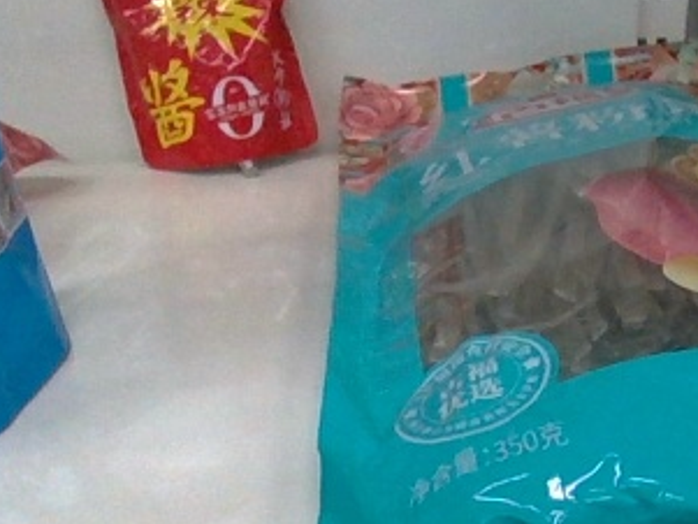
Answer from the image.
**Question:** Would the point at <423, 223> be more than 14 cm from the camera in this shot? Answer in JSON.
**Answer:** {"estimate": true}

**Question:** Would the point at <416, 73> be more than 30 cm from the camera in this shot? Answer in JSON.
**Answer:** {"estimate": true}

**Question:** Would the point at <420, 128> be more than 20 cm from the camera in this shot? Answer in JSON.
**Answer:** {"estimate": true}

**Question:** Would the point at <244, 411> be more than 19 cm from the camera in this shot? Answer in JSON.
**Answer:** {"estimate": true}

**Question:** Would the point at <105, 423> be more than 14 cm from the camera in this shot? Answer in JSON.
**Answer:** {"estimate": true}

